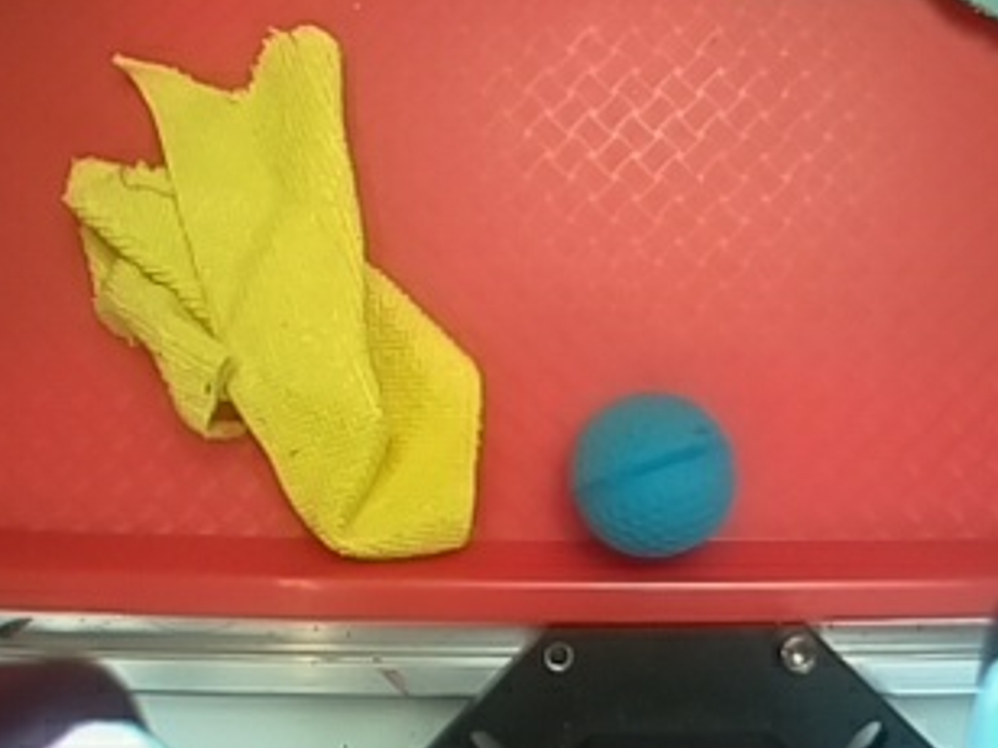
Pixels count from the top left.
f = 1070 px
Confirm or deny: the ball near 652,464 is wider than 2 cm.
Yes.
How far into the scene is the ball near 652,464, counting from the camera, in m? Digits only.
0.252
